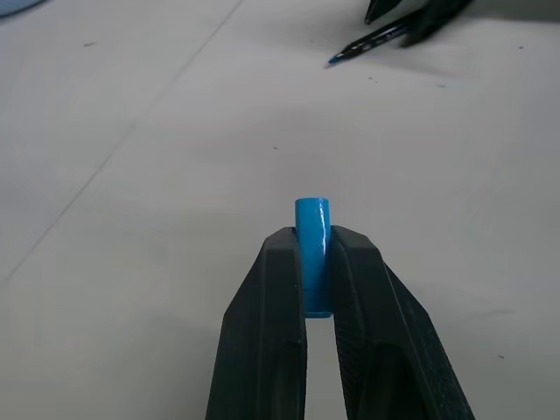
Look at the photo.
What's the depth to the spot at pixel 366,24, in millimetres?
The camera is 274 mm from the spot at pixel 366,24.
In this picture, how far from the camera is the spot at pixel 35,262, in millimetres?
I'd estimate 200 mm.
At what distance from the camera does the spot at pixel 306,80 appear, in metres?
The spot at pixel 306,80 sits about 0.249 m away.
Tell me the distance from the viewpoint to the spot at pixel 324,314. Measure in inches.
Somewhere near 3.4 in.
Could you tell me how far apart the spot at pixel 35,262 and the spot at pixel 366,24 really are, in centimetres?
Straight line: 28.8 cm.
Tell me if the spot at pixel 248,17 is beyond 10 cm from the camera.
Yes.
